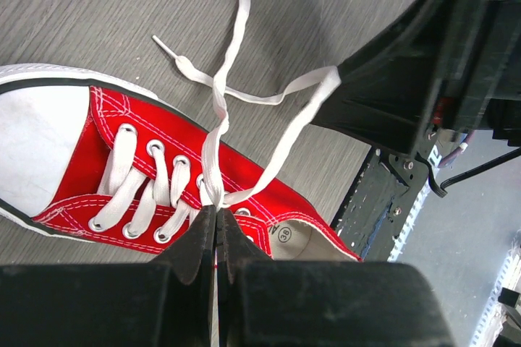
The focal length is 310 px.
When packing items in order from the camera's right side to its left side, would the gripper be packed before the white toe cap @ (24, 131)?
yes

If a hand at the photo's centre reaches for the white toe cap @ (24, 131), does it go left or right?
left

